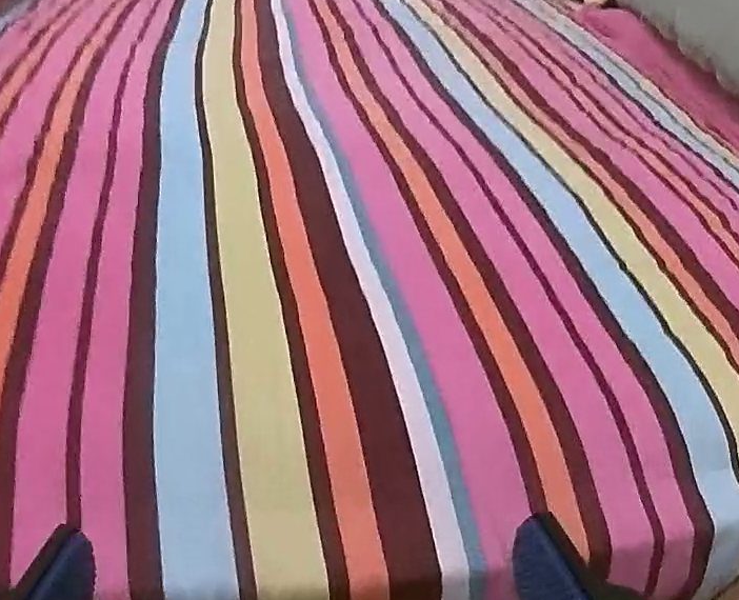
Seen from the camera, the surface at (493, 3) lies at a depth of 37.8 inches.
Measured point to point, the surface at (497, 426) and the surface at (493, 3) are 33.9 inches apart.
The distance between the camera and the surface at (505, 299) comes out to 15.1 inches.
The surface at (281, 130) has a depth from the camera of 20.2 inches.
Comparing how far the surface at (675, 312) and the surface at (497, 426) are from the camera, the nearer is the surface at (497, 426).
